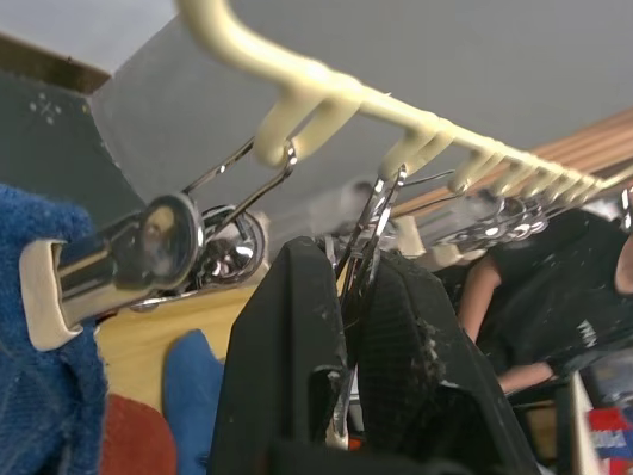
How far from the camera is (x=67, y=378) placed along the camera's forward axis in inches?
4.48

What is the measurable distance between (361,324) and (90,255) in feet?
0.200

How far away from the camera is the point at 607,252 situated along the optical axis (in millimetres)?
974

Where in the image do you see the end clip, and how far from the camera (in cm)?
(117, 259), 10.0 cm

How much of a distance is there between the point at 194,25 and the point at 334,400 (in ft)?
0.234

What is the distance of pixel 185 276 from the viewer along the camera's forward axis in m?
0.096

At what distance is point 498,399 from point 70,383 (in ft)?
0.327

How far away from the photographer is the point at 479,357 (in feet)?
0.231

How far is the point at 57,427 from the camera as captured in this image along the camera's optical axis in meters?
0.124

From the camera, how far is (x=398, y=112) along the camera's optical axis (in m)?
0.107

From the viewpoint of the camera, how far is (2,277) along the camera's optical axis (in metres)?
0.108

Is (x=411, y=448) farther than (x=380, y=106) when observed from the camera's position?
No

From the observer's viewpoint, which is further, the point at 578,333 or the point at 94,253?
the point at 578,333

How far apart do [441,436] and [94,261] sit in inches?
3.06

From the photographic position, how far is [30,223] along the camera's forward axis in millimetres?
112

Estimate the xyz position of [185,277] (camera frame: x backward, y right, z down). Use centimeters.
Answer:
(-9.6, -2.7, 0.8)

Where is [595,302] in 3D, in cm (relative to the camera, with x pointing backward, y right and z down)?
(-99.8, 58.5, 13.6)

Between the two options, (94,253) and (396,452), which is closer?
(396,452)
